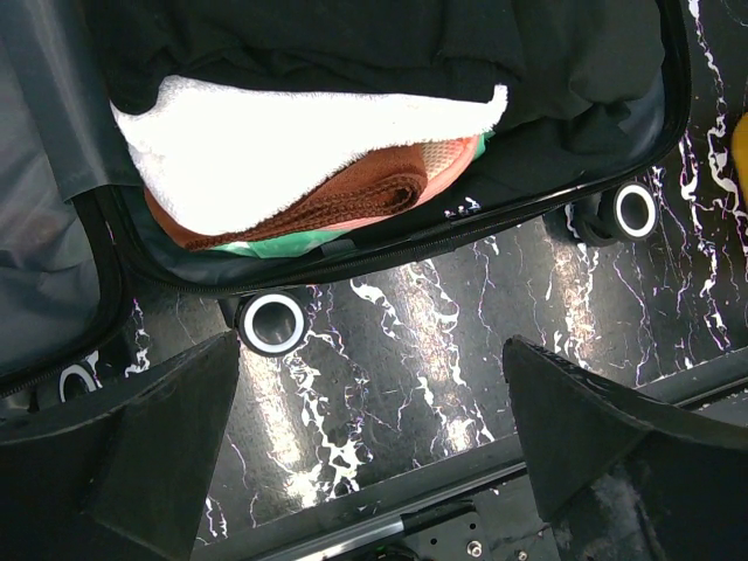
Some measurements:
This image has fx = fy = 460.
sideways alignment to the white towel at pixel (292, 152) - Left by 41 millimeters.
the wheel left/right of gripper - Left.
the white towel camera distance - 233 millimeters.
